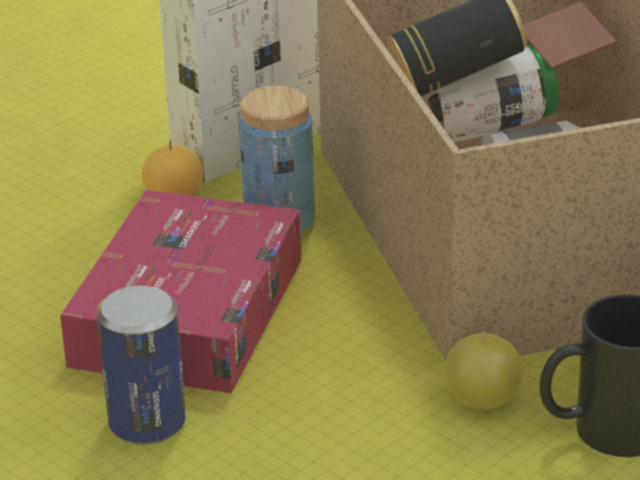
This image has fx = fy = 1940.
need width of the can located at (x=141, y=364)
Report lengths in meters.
0.06 m
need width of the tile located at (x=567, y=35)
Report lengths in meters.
0.07 m
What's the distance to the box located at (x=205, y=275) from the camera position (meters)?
1.74 m
